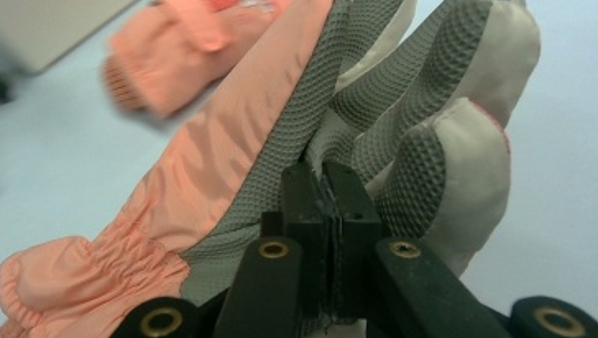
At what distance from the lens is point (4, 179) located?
239 millimetres

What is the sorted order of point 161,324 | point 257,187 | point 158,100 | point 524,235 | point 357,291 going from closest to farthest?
point 161,324 → point 357,291 → point 257,187 → point 524,235 → point 158,100

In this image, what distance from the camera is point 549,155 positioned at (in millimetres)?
203

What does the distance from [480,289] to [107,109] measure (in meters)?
0.267

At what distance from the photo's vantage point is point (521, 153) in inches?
8.09

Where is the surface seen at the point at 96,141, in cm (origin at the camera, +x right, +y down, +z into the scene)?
(-14.4, -1.9, 24.8)

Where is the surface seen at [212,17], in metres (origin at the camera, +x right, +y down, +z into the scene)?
(-0.057, -0.100, 0.233)

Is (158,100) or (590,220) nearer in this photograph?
(590,220)

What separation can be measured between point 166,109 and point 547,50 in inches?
10.13

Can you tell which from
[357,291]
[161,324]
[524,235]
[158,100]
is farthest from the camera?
[158,100]

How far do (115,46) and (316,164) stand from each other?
19.1cm

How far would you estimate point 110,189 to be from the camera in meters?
0.225

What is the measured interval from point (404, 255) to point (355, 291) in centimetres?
1.5

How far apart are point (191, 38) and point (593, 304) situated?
10.08 inches

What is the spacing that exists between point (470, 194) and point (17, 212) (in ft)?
0.876

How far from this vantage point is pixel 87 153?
0.243 metres

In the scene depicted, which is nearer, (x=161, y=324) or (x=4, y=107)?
(x=161, y=324)

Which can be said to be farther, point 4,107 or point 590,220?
point 4,107

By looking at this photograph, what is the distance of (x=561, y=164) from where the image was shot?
199 millimetres

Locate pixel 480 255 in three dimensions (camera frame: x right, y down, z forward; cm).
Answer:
(8.9, 4.2, 17.8)

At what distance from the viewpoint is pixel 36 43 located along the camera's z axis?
0.923ft

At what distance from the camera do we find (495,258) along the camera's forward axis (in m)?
0.176

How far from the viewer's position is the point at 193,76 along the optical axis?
239 millimetres
